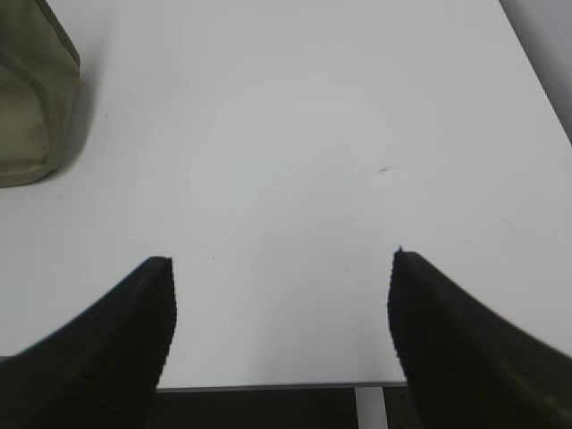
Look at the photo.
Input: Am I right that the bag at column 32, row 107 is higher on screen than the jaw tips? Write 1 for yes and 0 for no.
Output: 1
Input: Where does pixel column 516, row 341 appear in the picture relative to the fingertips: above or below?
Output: below
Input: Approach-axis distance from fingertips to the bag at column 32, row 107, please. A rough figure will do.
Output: 275 millimeters
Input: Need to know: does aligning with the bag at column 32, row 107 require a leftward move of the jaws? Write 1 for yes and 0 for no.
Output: 1
